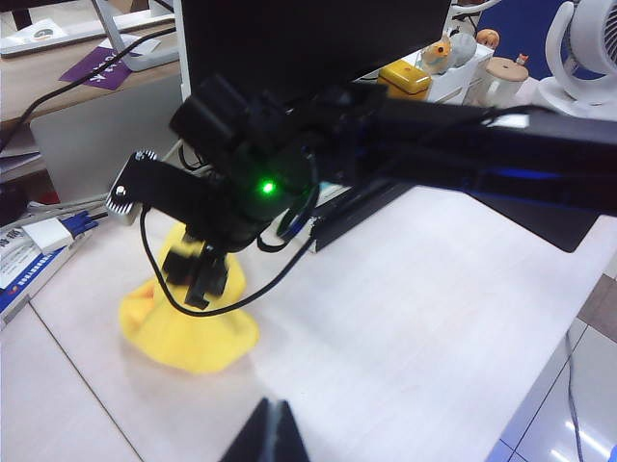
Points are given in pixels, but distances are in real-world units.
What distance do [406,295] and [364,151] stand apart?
365 millimetres

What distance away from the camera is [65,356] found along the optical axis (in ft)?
1.623

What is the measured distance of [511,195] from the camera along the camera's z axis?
10.82 inches

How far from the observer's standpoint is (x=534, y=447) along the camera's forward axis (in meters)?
1.217

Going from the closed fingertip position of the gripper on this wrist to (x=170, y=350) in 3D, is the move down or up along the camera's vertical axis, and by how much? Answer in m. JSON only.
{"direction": "down", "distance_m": 0.092}

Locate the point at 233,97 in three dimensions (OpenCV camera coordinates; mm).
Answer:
(-61, -100, 324)

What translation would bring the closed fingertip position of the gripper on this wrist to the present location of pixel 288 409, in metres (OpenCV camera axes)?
(-0.022, 0.157, 0.387)

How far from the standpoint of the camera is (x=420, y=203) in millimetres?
753

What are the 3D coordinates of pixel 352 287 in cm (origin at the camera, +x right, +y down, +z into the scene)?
(5.0, 7.7, 60.9)

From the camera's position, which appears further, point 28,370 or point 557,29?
point 557,29

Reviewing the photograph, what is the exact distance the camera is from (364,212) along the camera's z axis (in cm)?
69.7

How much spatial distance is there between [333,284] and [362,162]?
33.9 centimetres

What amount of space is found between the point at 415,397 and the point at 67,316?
426mm

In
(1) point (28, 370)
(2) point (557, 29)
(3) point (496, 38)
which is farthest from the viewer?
(3) point (496, 38)

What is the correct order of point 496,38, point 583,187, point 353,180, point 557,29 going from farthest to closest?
point 496,38
point 557,29
point 353,180
point 583,187

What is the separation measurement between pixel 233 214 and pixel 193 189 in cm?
5.0

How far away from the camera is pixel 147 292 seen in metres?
0.520

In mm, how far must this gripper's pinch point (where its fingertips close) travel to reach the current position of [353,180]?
224

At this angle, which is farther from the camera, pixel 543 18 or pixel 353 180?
pixel 543 18

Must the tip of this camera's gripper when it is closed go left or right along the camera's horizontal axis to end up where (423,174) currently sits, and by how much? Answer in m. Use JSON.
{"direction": "right", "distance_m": 0.079}

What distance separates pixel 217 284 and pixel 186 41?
0.734ft

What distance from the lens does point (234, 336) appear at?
1.689ft

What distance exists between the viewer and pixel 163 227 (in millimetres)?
646

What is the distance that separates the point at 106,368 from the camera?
1.611 feet

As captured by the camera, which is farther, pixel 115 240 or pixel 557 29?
pixel 557 29

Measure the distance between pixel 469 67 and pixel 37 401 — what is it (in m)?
0.913

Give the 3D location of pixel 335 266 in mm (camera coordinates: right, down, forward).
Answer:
(28, 49, 633)
